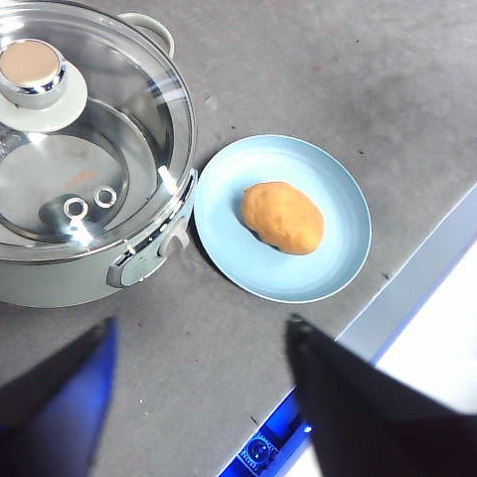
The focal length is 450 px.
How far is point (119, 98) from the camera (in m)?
0.44
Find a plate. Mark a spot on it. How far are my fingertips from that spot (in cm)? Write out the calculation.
Where the fingertips would meet: pixel (201, 330), depth ~ 13.3 cm
Plate: pixel (344, 252), depth ~ 49.5 cm
Forward = object depth - fingertip depth = 49.5 - 13.3 = 36.2 cm
Right of the fingertips ~ 15.6 cm
Down from the fingertips ~ -1.2 cm
Total distance = sqrt(forward**2 + right**2 + down**2) = sqrt(36.2**2 + 15.6**2 + (-1.2)**2) = 39.4 cm
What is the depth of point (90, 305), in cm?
44.0
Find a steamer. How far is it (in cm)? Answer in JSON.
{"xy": [26, 282], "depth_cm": 33.7}
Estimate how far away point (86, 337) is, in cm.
11.4
